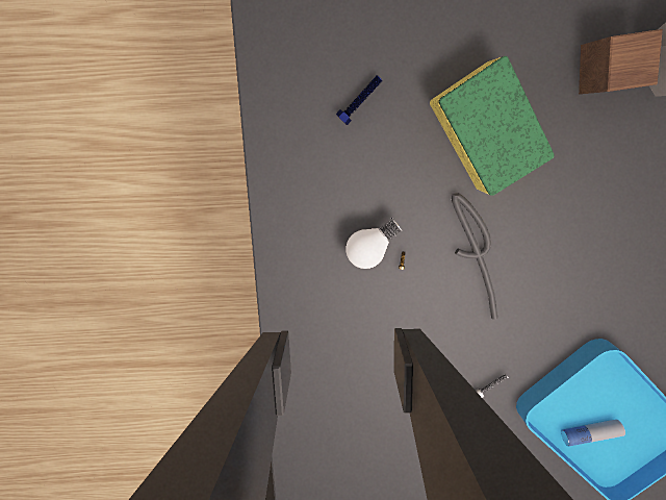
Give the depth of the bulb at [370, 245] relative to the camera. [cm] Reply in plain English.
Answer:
It's about 38.1 centimetres away.
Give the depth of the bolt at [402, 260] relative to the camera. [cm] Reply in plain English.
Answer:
It's about 41.9 centimetres away.
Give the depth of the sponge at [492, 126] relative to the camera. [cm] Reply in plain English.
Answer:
It's about 35.2 centimetres away.
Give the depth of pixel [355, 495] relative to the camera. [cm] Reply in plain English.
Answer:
It's about 51.6 centimetres away.
